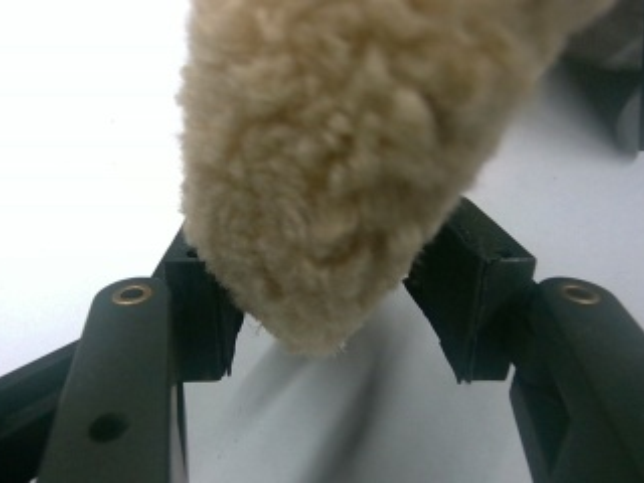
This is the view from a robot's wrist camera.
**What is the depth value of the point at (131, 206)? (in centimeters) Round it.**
Depth: 15 centimeters.

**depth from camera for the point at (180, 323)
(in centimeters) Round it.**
8 centimeters or so.

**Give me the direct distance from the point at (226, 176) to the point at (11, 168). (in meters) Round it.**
About 0.15 meters.

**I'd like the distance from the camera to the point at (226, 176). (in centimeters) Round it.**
7 centimeters, roughly.

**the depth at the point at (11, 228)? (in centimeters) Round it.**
Close to 15 centimeters.

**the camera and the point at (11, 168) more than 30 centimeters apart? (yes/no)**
No.

